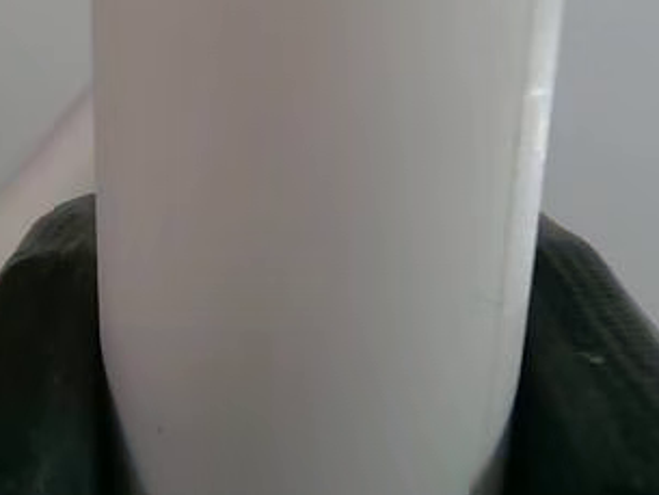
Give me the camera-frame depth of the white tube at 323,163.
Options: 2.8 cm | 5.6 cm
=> 5.6 cm
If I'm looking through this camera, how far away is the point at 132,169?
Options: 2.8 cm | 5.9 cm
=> 5.9 cm
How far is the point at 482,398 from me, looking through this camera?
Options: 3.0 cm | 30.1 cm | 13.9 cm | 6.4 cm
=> 6.4 cm
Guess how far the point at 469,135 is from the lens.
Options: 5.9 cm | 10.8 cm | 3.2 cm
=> 5.9 cm
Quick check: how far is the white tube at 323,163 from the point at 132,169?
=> 1.3 cm
